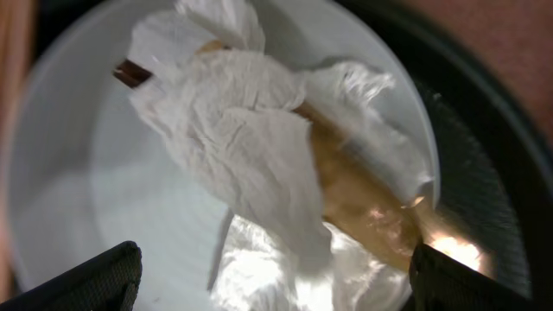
<question>How far is the spot at pixel (407, 100) from where the picture was taken? A rough figure will do.</question>
<answer>Roughly 13 cm.</answer>
<question>What's the camera depth reading for the spot at pixel (411, 190)? A rough figure will do.</question>
<answer>Roughly 13 cm.</answer>
<question>i need the depth for the spot at pixel (393, 108)
A rough figure will do.</question>
<answer>Roughly 13 cm.</answer>
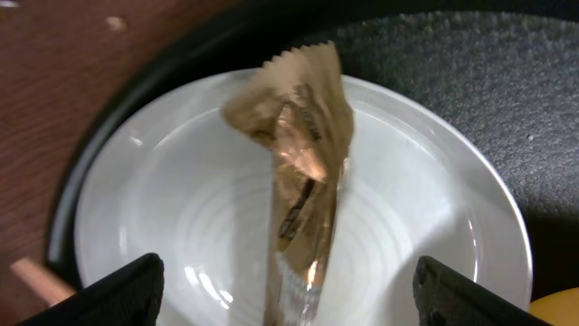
<question>How far is the spot at pixel (120, 27) from where the picture was taken? A rough figure will do.</question>
<answer>Roughly 12 cm.</answer>
<question>What's the camera depth reading for the spot at pixel (575, 124)? A rough figure will do.</question>
<answer>Roughly 10 cm.</answer>
<question>i need the depth for the spot at pixel (558, 186)
A rough figure will do.</question>
<answer>Roughly 11 cm.</answer>
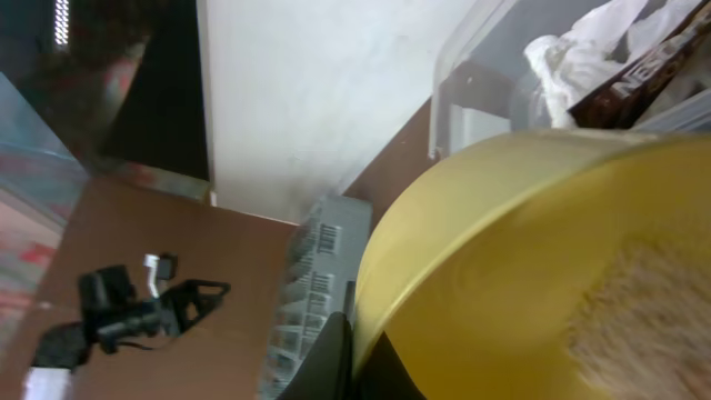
<question>How far is the spot at pixel (50, 365) from where the picture was taken? A rough figure will do.</question>
<answer>Roughly 56 cm.</answer>
<question>What's the camera depth reading for the spot at pixel (189, 262)? A rough figure will do.</question>
<answer>Roughly 118 cm.</answer>
<question>i need the depth for the spot at pixel (384, 88)
A rough figure will do.</question>
<answer>Roughly 60 cm.</answer>
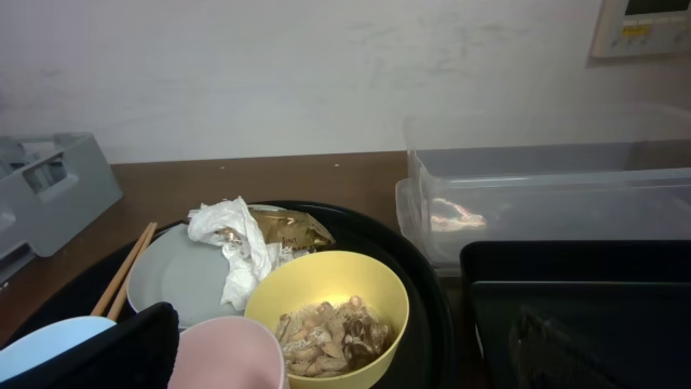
<question>How far is the spot at pixel (510, 296) from where the picture was taken? A rough figure will do.</question>
<answer>Roughly 31 cm.</answer>
<question>What's the camera depth reading for the spot at pixel (451, 69)? A rough figure will do.</question>
<answer>Roughly 55 cm.</answer>
<question>i need the depth for the spot at pixel (477, 133)
A rough figure will do.</question>
<answer>Roughly 60 cm.</answer>
